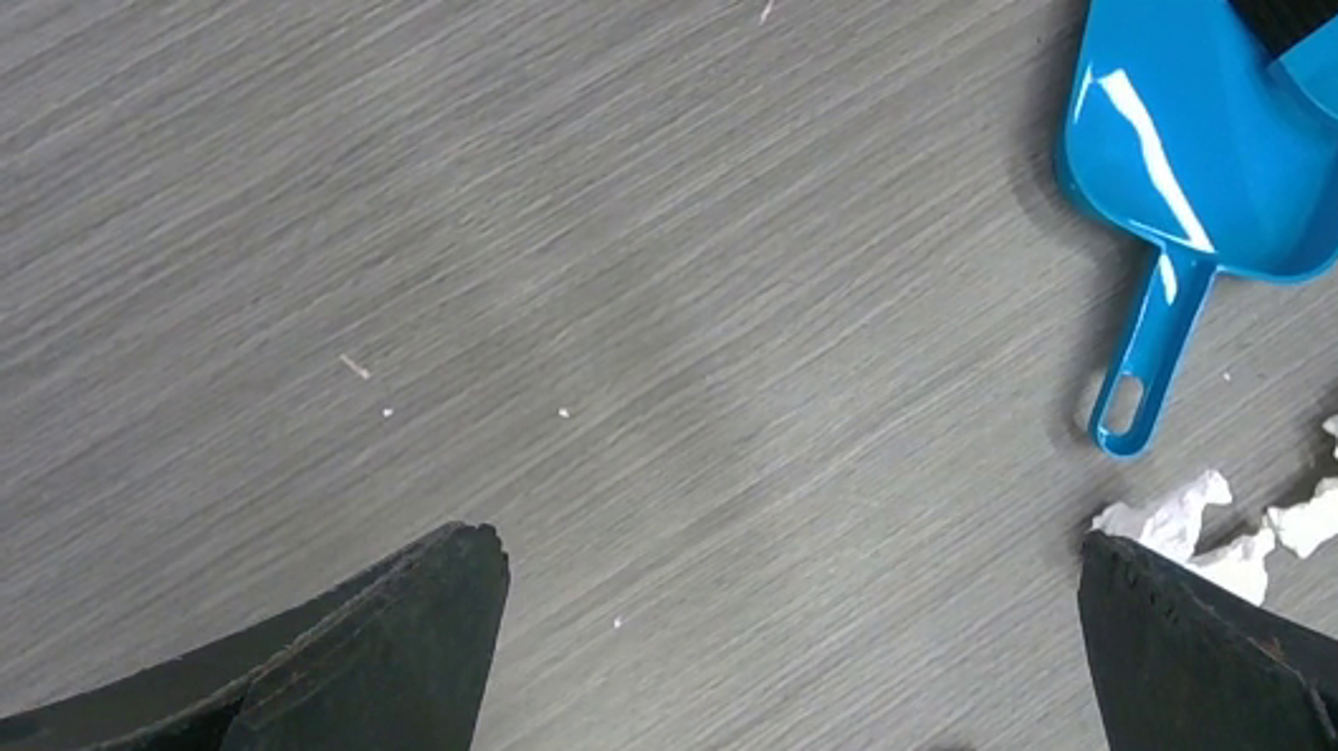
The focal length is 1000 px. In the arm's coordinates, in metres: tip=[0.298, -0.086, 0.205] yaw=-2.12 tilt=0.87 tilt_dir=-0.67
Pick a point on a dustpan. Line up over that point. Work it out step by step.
Dustpan: pixel (1182, 145)
Where the gripper would land: (712, 468)
Offset right in the image ≈ 0.168 m
Offset up in the image ≈ 0.117 m
Image right, in the arm's axes = (cos(yaw), sin(yaw)) = (cos(-2.12), sin(-2.12)) = (-0.522, -0.853)
Image up, in the arm's axes = (-sin(yaw), cos(yaw)) = (0.853, -0.522)
Move = offset right · image right + offset up · image up = 0.168 · (-0.522, -0.853) + 0.117 · (0.853, -0.522) = (0.012, -0.204) m
Goal = tip + move = (0.298, -0.086) + (0.012, -0.204) = (0.310, -0.290) m
Length of the move = √(0.012² + (-0.204)²) = 0.204 m
Lined up before moving (within 0.02 m)? 0.204 ≥ 0.02, so no
